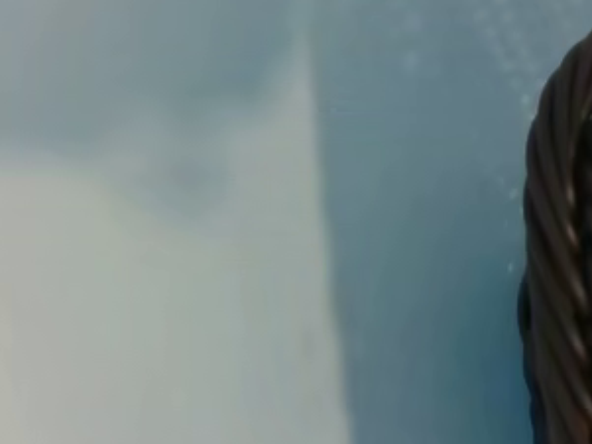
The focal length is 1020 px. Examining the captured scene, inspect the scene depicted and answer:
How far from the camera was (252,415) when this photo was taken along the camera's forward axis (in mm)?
321

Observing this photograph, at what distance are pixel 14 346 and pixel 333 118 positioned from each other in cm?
12.3

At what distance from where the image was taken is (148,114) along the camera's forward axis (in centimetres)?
32.8

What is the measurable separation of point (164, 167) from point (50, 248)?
0.043 metres

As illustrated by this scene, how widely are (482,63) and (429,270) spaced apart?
75 millimetres

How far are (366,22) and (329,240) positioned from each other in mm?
76

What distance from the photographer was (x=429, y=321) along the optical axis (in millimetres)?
335

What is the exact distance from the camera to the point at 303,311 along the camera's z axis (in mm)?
328

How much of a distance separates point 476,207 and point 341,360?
0.230 feet

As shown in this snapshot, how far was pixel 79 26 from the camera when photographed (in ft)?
1.077

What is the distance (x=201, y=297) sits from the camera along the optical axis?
32.3 centimetres

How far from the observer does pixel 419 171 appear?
1.118 ft

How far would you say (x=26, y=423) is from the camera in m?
0.309

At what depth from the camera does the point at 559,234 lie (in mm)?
256

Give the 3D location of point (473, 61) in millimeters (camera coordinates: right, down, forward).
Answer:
(61, -56, 350)

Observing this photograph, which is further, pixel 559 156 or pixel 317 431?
pixel 317 431

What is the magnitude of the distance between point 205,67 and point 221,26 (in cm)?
1.5

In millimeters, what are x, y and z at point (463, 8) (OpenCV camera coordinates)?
(58, -74, 352)

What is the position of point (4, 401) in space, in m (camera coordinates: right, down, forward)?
(-0.086, 0.054, 0.309)
